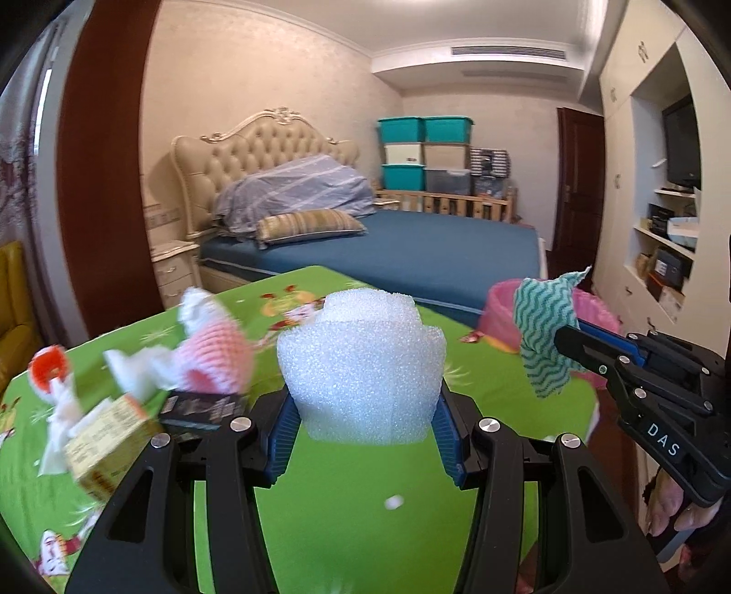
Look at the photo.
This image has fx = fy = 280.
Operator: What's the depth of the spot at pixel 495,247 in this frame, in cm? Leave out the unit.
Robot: 130.1
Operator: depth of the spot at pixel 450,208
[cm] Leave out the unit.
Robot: 312.2
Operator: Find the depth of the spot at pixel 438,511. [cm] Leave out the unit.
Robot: 15.8
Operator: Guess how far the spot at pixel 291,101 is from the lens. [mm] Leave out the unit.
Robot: 2112
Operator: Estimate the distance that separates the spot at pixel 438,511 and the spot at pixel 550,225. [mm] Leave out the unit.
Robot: 4119
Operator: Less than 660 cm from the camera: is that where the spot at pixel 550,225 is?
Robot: yes
